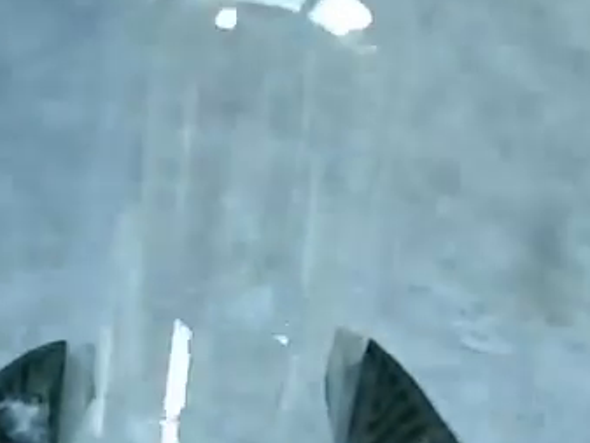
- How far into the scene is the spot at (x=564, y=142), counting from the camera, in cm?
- 21.2 cm
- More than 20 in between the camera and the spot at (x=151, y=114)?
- no
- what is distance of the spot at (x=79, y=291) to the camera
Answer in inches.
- 7.5 in
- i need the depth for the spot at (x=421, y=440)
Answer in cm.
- 10.0 cm
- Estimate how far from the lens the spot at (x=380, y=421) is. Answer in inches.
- 4.1 in
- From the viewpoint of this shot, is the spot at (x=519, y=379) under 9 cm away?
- no
